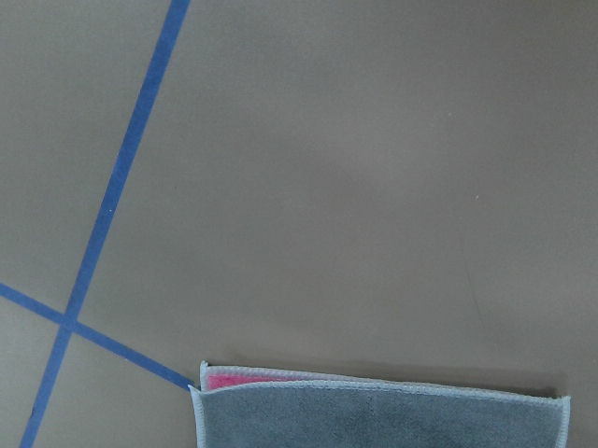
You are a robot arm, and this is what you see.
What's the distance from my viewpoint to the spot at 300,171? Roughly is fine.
26 cm
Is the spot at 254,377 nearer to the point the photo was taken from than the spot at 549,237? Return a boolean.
false
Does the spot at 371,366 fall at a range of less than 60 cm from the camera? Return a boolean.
true
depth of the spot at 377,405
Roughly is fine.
29 cm
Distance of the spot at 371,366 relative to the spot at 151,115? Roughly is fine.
22 cm
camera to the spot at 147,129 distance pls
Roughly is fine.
27 cm
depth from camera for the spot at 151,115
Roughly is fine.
26 cm
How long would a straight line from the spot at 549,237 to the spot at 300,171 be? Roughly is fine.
15 cm
